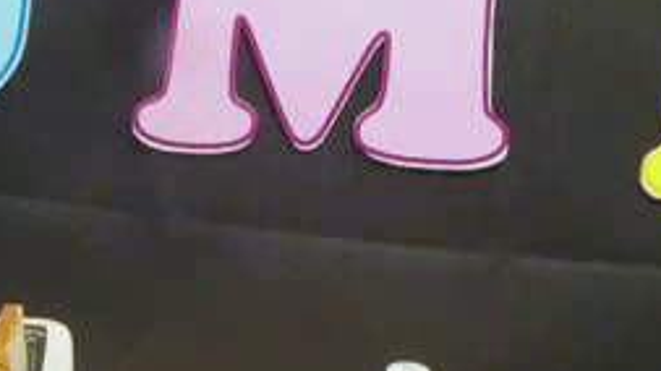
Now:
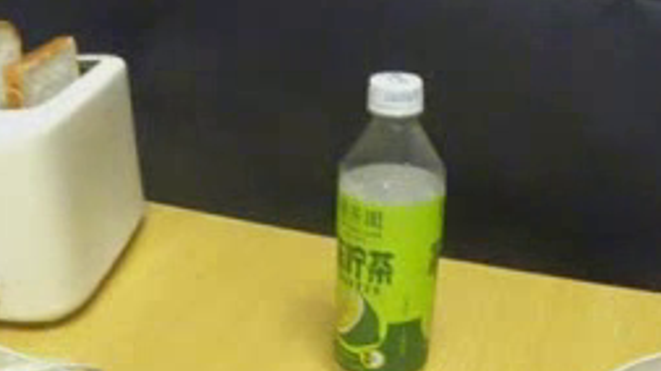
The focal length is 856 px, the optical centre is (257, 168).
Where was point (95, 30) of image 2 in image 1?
[7, 283]
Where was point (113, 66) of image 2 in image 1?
[59, 332]
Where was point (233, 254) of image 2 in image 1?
out of view
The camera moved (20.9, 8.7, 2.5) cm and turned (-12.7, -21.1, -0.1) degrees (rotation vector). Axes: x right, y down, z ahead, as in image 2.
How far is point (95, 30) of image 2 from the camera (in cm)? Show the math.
Match in image 1: (7, 283)
Lens distortion: too large to triangulate
Depth ≈ 79.3 cm
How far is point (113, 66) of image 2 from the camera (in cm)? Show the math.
Match in image 1: (59, 332)
Lens distortion: too large to triangulate
Depth ≈ 65.1 cm
